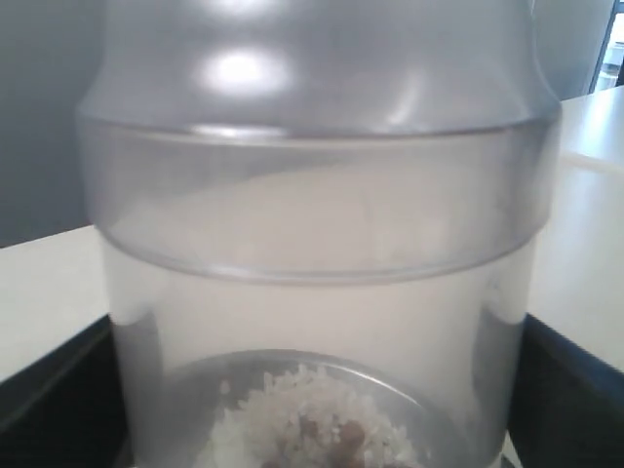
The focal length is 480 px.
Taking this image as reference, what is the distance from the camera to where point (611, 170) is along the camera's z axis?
2.342 ft

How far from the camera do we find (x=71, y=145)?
748mm

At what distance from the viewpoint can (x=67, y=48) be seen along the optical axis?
2.274 ft

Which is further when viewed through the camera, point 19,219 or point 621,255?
point 19,219

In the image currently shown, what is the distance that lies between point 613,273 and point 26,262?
1.764ft

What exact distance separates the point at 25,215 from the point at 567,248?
74.7 centimetres

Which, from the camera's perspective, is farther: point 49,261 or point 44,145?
point 44,145

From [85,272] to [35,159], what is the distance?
0.39 m

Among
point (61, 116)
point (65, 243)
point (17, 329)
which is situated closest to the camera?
point (17, 329)

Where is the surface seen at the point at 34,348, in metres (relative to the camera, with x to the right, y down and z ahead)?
(-0.189, 0.093, 0.332)

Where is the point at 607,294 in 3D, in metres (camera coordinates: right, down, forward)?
(0.257, 0.071, 0.419)

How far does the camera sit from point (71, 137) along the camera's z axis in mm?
744

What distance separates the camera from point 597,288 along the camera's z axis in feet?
1.41

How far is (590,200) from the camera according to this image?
2.017 ft

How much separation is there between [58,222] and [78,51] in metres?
0.27

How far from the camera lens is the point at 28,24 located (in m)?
0.65

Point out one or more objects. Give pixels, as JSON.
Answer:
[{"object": "bottle", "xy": [312, 245]}]

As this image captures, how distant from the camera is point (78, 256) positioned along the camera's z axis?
1.462 feet
